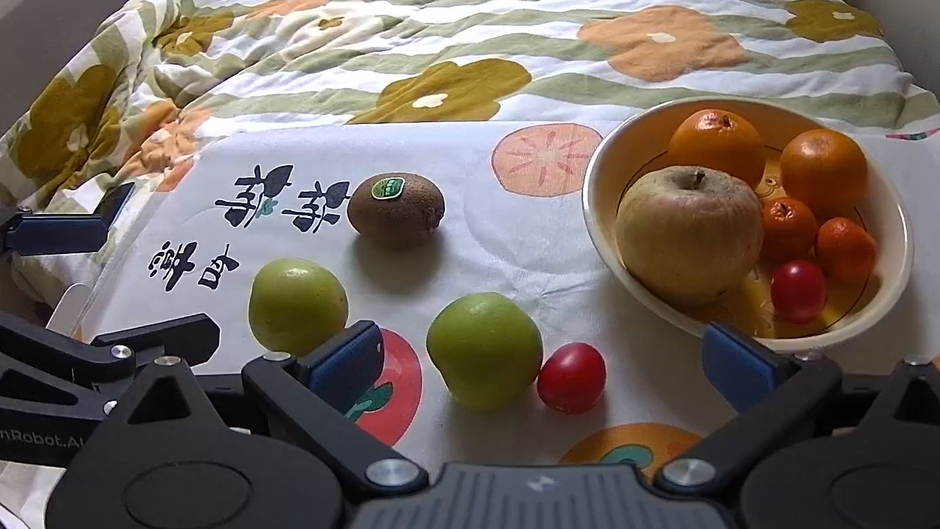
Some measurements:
In reality, the red tomato is 3.0 centimetres wide.
Between the cream bowl and the red tomato, the one that lies farther from the camera is the cream bowl.
From the image, the width of the large pale apple is estimated at 7.2 centimetres.
Looking at the large pale apple and the kiwi, the one further back is the kiwi.
